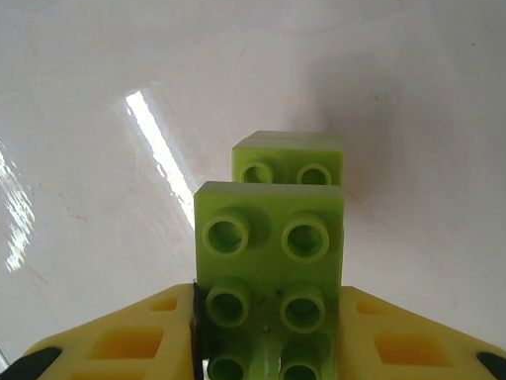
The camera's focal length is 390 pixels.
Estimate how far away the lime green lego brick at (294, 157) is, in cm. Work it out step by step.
Physical size ~ 3.3 cm
Edges: (233, 156), (342, 159)
Size in the image = sqrt((342 - 233)**2 + (159 - 156)**2) = 109 px
Depth = focal length * physical size / size in the image = 390 * 3.3 / 109 = 11.8 cm
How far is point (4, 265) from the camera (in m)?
0.238
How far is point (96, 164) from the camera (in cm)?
20.9
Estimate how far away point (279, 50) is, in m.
0.177
